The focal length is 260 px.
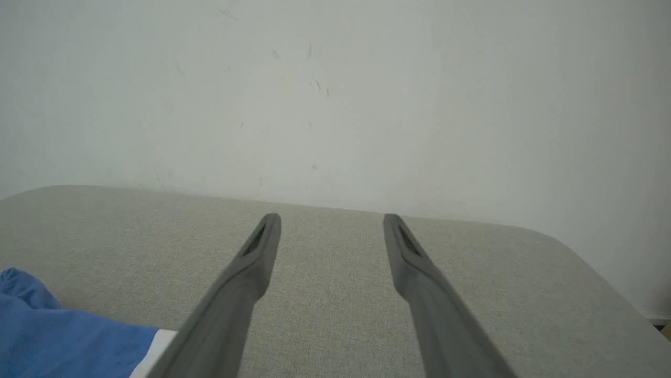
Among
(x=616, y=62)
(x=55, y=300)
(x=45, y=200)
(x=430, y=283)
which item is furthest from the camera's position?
(x=45, y=200)

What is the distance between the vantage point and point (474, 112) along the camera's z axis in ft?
1.537

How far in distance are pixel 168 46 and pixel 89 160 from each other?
41.4cm

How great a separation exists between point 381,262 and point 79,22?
28.98 inches

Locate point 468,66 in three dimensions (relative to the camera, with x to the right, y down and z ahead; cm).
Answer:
(23.2, -20.8, 43.4)

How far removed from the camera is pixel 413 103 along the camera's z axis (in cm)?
47.6

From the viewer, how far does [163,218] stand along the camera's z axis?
1.340ft

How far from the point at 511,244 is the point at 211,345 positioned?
1.491 ft

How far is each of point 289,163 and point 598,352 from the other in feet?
1.746

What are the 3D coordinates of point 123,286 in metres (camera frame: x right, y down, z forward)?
(-0.223, 0.105, 0.270)

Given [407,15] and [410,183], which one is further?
[410,183]

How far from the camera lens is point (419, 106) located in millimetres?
478

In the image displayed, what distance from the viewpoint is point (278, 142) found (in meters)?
0.553

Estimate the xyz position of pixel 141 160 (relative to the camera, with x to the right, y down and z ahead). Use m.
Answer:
(-0.473, -0.069, 0.632)

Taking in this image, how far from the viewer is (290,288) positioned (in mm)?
280

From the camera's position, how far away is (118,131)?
1.978ft

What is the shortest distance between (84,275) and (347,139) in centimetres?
44.2

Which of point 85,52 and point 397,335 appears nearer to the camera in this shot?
point 397,335

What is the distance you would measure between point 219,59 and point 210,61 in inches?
0.80

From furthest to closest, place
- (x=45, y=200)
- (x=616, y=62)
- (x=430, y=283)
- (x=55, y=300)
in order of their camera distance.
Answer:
(x=45, y=200)
(x=616, y=62)
(x=55, y=300)
(x=430, y=283)

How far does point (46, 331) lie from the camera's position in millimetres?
182

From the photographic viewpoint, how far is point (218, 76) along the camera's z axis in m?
0.505
